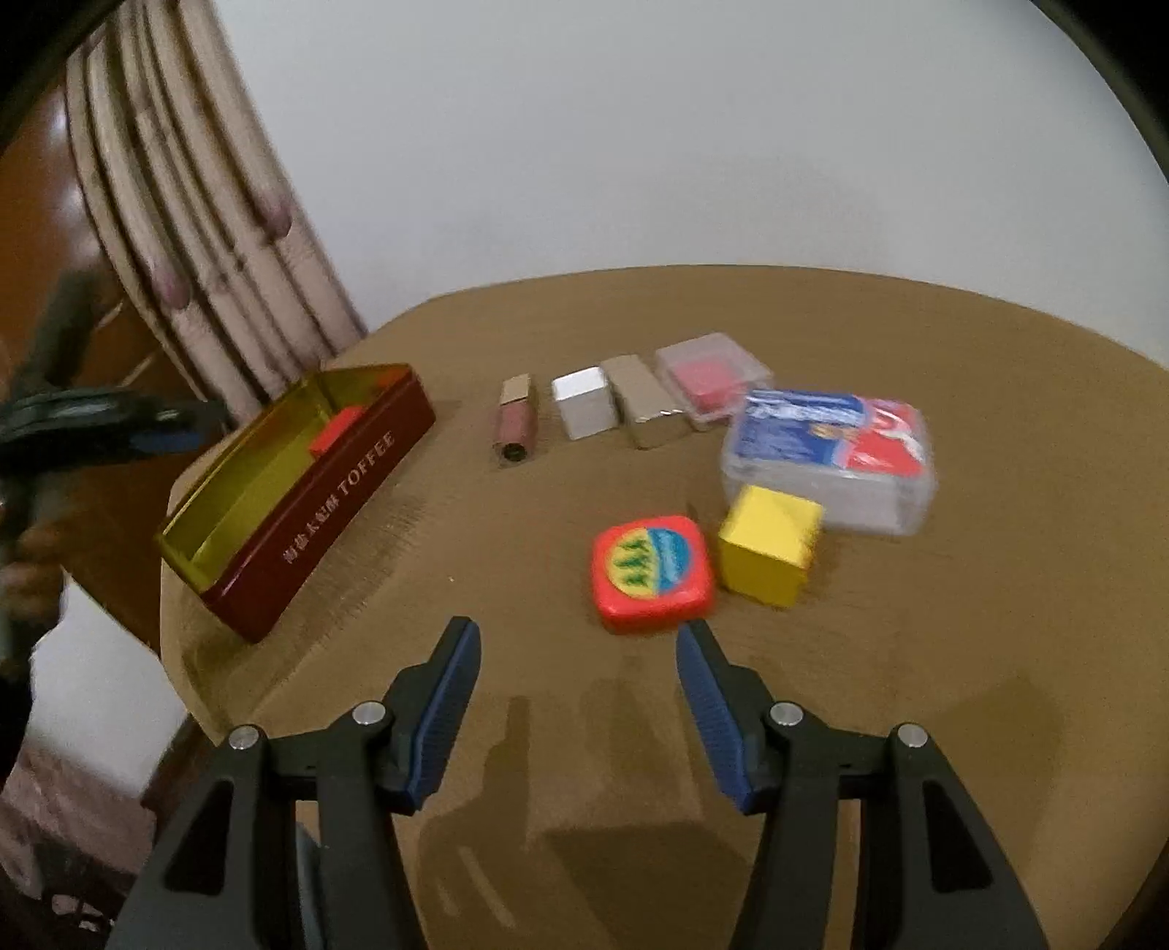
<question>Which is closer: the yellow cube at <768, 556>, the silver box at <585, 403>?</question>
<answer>the yellow cube</answer>
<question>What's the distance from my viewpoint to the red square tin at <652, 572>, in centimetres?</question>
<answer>~16.4 cm</answer>
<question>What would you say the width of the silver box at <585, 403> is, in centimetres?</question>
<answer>~3.2 cm</answer>
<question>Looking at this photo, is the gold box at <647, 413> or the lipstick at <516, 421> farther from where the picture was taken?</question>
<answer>the lipstick</answer>
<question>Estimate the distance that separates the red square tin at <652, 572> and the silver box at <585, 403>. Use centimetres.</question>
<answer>~11.8 cm</answer>
